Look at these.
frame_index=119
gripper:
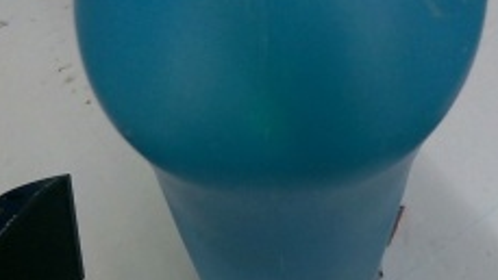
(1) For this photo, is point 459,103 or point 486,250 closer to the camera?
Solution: Point 486,250.
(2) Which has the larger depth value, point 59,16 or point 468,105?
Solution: Point 59,16.
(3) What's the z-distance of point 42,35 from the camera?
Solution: 0.292m.
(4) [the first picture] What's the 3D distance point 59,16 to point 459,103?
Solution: 0.242m.
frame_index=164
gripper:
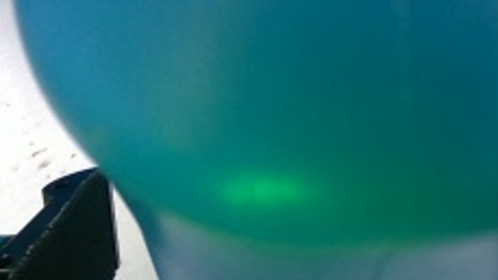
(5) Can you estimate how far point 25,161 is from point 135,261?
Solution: 0.093m.
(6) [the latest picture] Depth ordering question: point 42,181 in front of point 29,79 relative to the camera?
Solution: Yes.
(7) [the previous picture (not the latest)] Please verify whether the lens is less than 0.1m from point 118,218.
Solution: No.
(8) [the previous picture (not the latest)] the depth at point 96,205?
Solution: 0.224m.
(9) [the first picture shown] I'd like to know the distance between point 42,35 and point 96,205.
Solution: 0.129m.
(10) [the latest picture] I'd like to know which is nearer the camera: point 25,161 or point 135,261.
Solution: Point 135,261.
